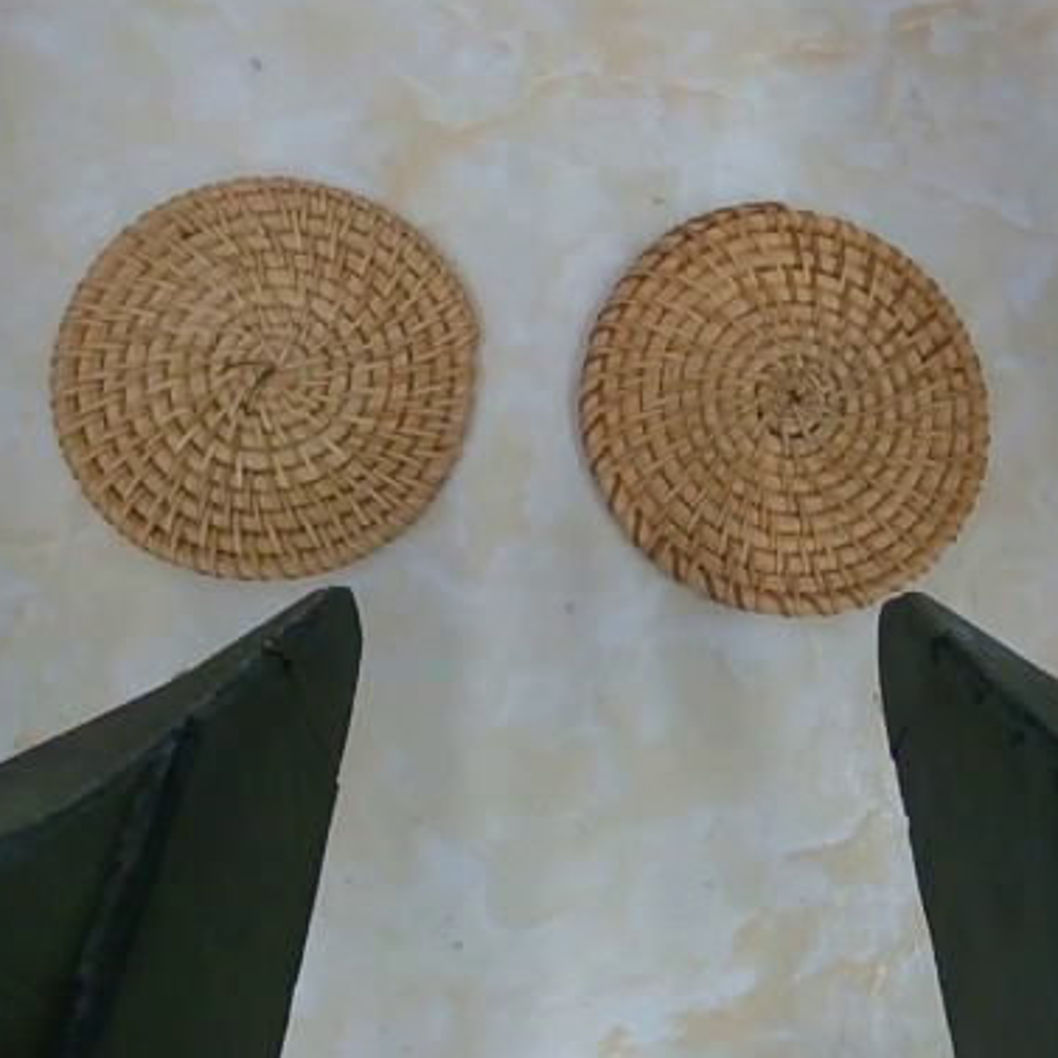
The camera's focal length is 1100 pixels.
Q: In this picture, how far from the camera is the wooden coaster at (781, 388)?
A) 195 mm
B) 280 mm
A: B)
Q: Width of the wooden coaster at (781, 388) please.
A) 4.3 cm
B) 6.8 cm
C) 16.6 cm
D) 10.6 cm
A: D)
